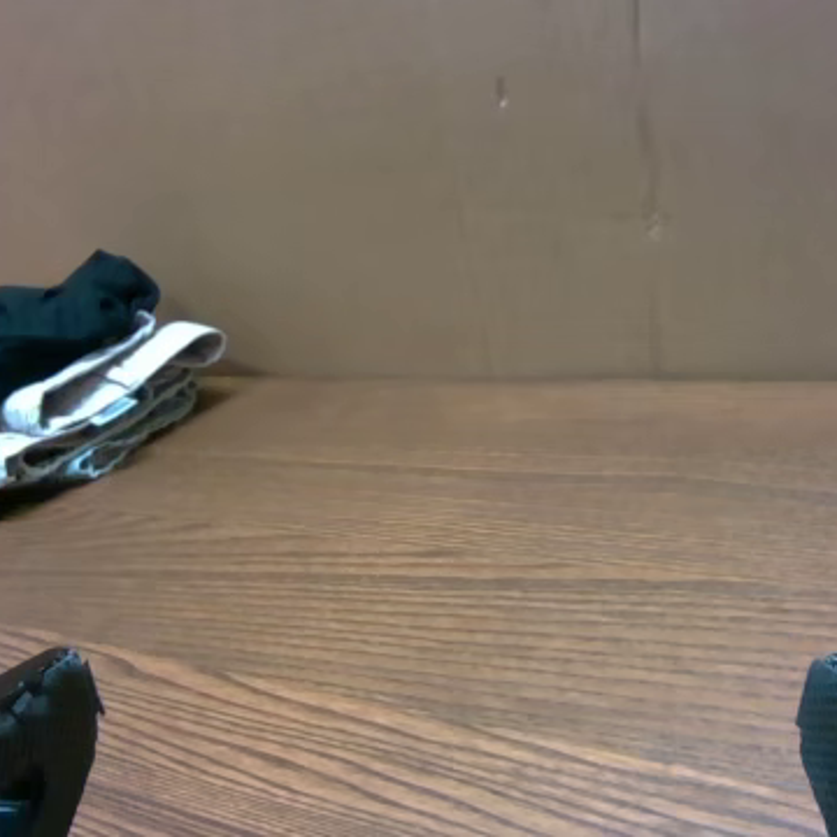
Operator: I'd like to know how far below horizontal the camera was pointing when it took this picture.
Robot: ~24 deg.
